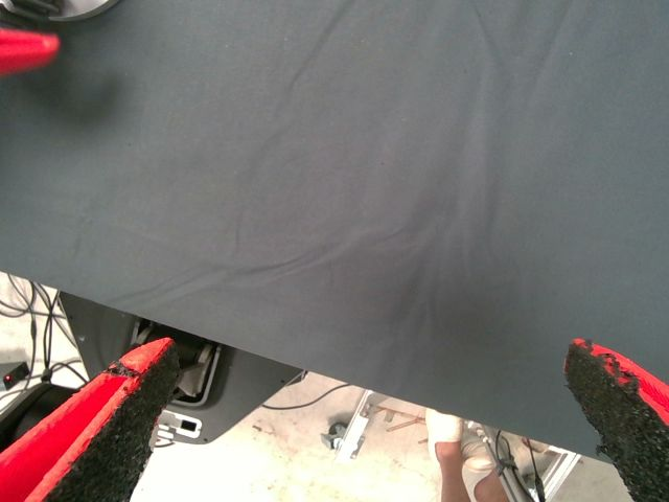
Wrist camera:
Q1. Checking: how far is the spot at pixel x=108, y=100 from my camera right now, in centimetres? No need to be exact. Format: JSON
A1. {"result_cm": 29}

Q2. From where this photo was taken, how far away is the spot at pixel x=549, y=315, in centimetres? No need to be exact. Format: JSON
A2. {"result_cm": 35}

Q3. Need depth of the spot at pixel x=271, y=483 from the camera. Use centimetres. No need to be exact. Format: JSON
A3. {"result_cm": 147}

